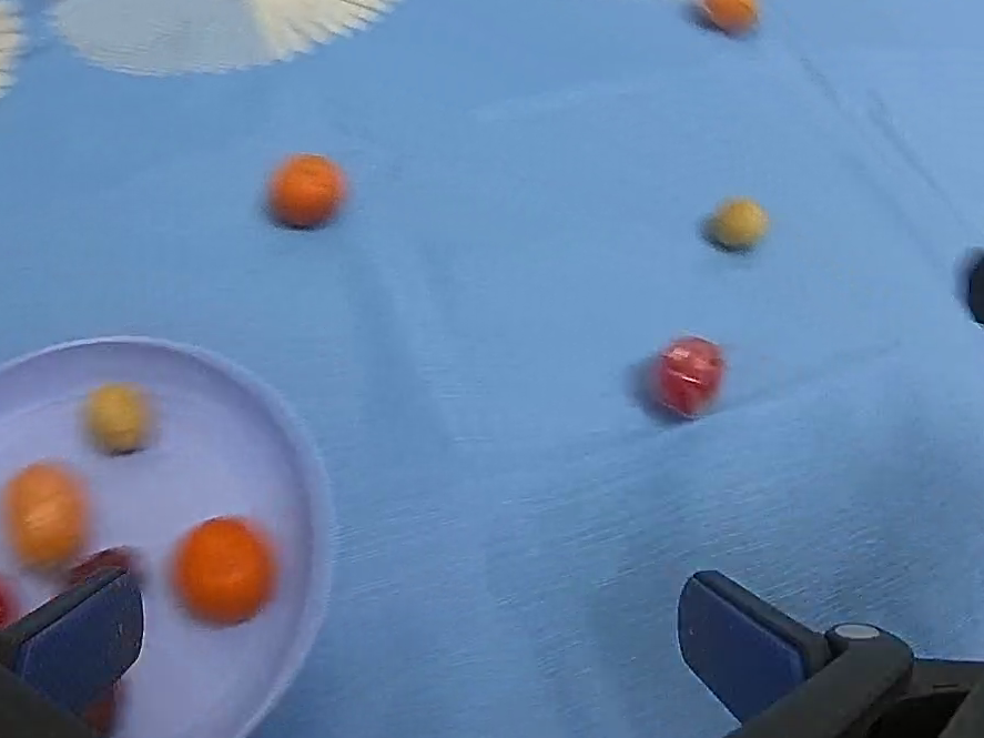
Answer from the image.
Prompt: In this picture, how far from the camera is the blue sheet at pixel (x=536, y=144)? Report lengths in cm.
Response: It's 44.9 centimeters away.

Prompt: The orange at pixel (x=221, y=559): how wide? Report lengths in cm.
Response: Roughly 3.6 centimeters.

Prompt: Need the farther of the lilac plate at pixel (x=227, y=450) and the orange at pixel (x=221, y=559) from the camera.
Response: The lilac plate is further.

